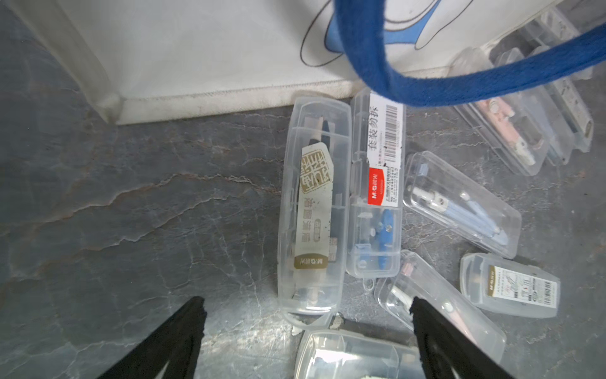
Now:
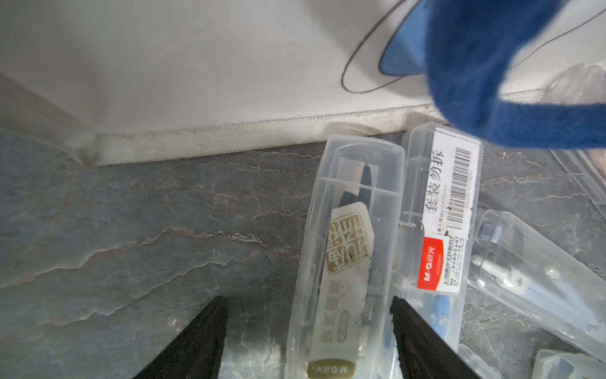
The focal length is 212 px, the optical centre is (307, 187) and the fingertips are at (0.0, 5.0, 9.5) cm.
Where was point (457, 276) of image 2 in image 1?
[395, 195]
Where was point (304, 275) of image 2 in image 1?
[286, 197]
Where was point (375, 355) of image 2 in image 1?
[342, 258]
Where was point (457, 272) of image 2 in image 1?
[395, 192]
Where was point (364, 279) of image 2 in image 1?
[329, 197]
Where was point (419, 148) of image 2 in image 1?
[361, 106]
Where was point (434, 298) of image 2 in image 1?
[382, 212]
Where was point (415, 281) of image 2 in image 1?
[365, 199]
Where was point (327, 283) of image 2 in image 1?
[303, 200]
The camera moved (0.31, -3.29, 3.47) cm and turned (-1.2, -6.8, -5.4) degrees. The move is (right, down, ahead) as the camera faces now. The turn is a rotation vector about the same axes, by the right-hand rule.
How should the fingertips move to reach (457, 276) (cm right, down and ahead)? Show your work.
In image 1: (395, 195)
Lens distortion: small
Corrected for the turn = (395, 195) rotated by (1.2, 6.8, 5.4) degrees = (425, 201)
Shift in y = 201 − 276 = -75 px
Pixels from centre = 201 − 187 = 14 px
Depth = (focal length × move down − pixels from centre × move ahead) / shift = (212 × (-3.29) − 14 × 3.47) / (-75) = (-697.48 − 48.58) / (-75) = -746.06 / (-75) = 9.9 cm
Right of the camera ≈ 7.0 cm
Down from the camera ≈ 3.9 cm
Offset = (right, down, depth) − fingertips = (7.0, 3.9, 9.9) − (0.0, 5.0, 9.5) = (7.0, -1.1, 0.4) cm
Between the fingers? no
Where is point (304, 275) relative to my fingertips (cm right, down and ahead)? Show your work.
In image 1: (286, 197)
Lens distortion: small
Corrected for the turn = (286, 197) rotated by (1.2, 6.8, 5.4) degrees = (311, 192)
Shift in y = 192 − 275 = -83 px
Pixels from centre = 192 − 187 = 5 px
Depth = (focal length × move down − pixels from centre × move ahead) / shift = (212 × (-3.29) − 5 × 3.47) / (-83) = (-697.48 − 17.35) / (-83) = -714.83 / (-83) = 8.6 cm
Right of the camera ≈ -0.1 cm
Down from the camera ≈ 3.3 cm
Offset = (right, down, depth) − fingertips = (-0.1, 3.3, 8.6) − (0.0, 5.0, 9.5) = (-0.1, -1.7, -0.9) cm
Between the fingers? no
